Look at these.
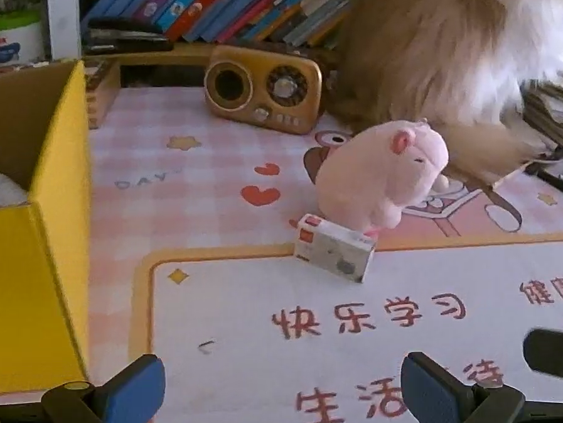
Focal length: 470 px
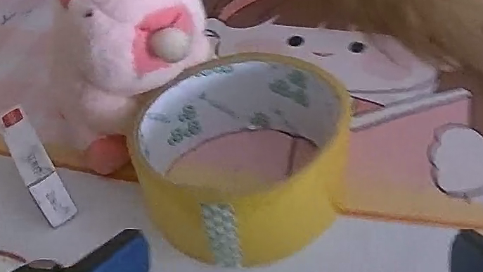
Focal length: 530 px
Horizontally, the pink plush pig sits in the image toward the left.
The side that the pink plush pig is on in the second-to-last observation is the right.
